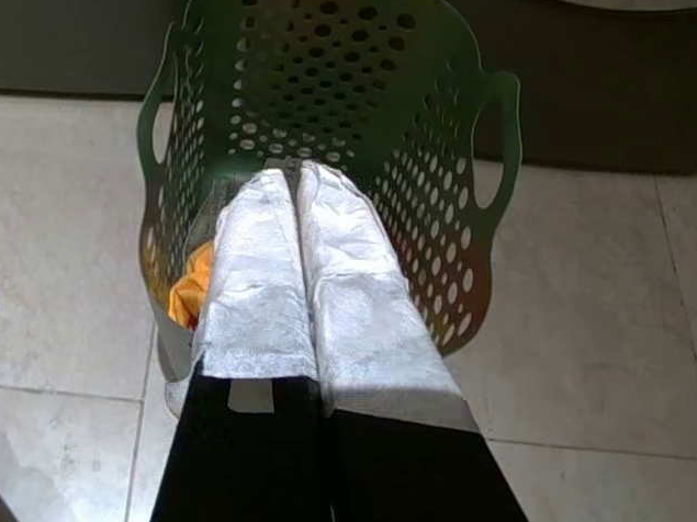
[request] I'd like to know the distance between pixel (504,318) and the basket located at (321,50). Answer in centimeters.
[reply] roughly 40.7 centimeters
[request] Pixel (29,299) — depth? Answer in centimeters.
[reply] 80.1 centimeters or so.
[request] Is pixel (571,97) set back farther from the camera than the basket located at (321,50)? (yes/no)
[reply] yes
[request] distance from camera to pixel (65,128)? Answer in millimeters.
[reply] The depth is 910 millimeters.
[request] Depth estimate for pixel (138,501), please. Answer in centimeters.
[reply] The camera is 74.5 centimeters from pixel (138,501).
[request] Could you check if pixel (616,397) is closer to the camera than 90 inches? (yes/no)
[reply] yes
